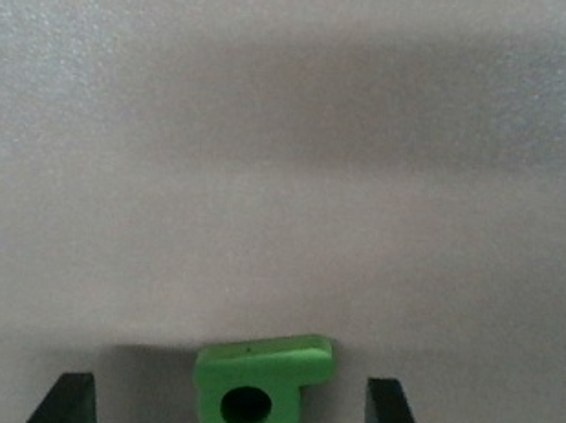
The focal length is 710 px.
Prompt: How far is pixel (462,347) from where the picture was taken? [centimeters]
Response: Close to 17.4 cm.

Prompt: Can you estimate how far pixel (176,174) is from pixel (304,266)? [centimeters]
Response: Around 3.7 cm, point to point.

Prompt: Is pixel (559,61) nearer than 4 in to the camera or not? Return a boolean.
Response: False

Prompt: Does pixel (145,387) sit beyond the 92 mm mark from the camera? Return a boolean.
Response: True

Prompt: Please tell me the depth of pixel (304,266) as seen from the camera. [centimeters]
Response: 16.9 cm from the camera.

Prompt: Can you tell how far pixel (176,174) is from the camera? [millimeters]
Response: Close to 164 mm.

